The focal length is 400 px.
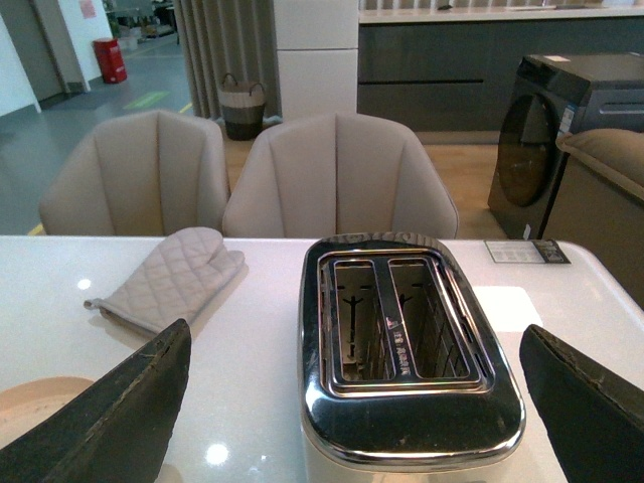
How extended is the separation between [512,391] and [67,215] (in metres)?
1.00

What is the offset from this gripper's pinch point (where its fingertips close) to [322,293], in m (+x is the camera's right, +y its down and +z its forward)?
(-0.007, 0.020, 0.257)

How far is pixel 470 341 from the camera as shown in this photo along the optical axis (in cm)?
30.9

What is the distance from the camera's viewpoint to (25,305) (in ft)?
2.06

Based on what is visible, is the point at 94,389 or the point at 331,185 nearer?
the point at 94,389

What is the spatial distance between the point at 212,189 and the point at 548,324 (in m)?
0.69

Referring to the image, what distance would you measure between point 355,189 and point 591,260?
479mm

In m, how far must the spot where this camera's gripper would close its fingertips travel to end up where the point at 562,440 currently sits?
0.05

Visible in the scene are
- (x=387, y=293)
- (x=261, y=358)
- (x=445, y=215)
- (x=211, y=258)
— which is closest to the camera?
(x=387, y=293)

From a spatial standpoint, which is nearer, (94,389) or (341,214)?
(94,389)

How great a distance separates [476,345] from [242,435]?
0.944ft

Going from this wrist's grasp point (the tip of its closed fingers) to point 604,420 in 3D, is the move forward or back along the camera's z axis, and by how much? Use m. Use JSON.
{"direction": "back", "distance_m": 0.026}

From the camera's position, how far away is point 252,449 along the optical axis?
0.43 meters

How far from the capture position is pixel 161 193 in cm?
99.7

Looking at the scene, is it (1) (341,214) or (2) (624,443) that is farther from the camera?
(1) (341,214)

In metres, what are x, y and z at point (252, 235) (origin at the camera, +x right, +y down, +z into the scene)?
(-0.147, -0.021, 0.848)

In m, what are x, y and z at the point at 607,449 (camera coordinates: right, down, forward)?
(0.053, 0.038, 0.074)

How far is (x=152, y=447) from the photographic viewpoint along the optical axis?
81 millimetres

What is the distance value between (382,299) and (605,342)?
407mm

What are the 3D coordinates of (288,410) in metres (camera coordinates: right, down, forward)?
(-0.040, 0.195, 0.474)

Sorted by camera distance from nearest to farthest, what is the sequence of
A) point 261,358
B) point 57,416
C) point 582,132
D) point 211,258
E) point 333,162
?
1. point 57,416
2. point 261,358
3. point 211,258
4. point 333,162
5. point 582,132

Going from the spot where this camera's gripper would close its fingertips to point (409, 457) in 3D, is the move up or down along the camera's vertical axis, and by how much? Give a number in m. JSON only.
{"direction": "down", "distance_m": 0.102}

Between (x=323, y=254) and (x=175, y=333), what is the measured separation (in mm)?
318

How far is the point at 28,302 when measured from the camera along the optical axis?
0.63m

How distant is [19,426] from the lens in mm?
445

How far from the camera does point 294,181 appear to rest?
0.90 metres

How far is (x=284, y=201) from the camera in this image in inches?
35.72
